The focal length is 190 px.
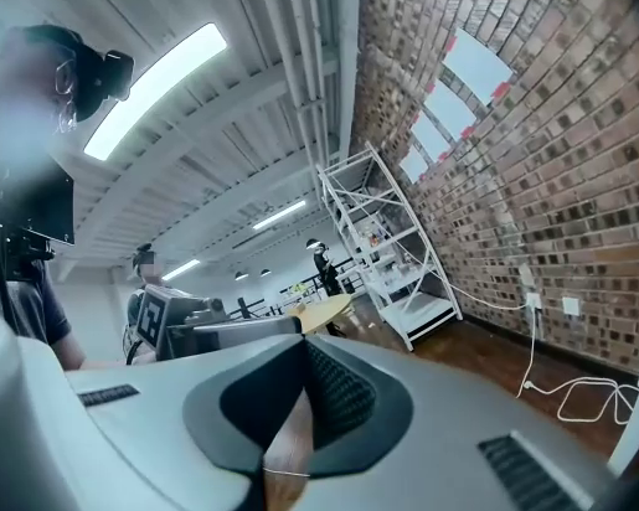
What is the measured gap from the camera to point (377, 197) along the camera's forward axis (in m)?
1.666

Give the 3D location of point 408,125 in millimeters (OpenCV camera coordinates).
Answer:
(637, -875, 1062)

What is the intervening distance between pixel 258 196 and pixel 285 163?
2.476ft

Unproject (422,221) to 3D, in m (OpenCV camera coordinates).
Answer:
(0.944, -0.296, 1.595)

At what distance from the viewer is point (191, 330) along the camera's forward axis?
0.151 metres

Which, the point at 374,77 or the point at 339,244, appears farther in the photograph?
the point at 339,244

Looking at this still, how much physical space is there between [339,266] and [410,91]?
3414 millimetres

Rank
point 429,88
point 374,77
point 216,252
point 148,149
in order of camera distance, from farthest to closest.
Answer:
1. point 216,252
2. point 148,149
3. point 374,77
4. point 429,88

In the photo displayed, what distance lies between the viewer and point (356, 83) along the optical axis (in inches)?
48.84

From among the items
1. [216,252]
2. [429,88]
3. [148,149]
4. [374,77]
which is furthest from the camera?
[216,252]

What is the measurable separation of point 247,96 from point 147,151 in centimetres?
127.4

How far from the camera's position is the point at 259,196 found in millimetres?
3118

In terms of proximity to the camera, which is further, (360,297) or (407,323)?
(360,297)

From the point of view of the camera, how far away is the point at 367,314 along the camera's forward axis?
3062 millimetres

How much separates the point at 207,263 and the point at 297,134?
142.31 inches

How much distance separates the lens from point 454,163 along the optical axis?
0.897 meters

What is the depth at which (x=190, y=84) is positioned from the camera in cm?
102.4

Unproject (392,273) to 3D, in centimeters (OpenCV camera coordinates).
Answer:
(69.2, 17.6, 173.5)

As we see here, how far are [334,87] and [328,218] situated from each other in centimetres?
276.9

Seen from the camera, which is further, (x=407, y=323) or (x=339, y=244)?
(x=339, y=244)

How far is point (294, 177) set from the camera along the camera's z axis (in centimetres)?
310.3

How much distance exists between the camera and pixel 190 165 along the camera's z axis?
1.964 meters

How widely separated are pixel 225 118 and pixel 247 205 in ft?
6.836
